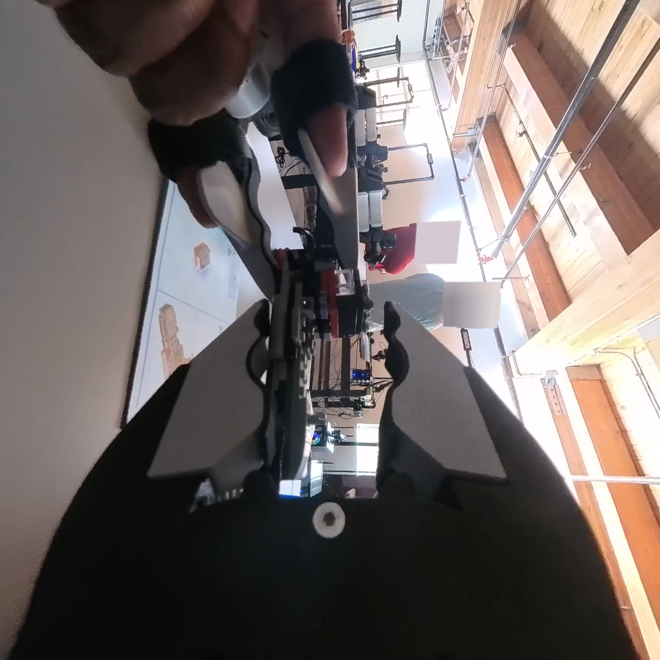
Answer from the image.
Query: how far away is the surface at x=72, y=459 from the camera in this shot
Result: 14.9 cm.
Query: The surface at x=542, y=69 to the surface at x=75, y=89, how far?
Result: Close to 570.3 cm.
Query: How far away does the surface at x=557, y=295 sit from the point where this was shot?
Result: The camera is 358.2 cm from the surface at x=557, y=295.
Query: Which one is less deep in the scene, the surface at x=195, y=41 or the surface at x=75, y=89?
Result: That would be the surface at x=195, y=41.
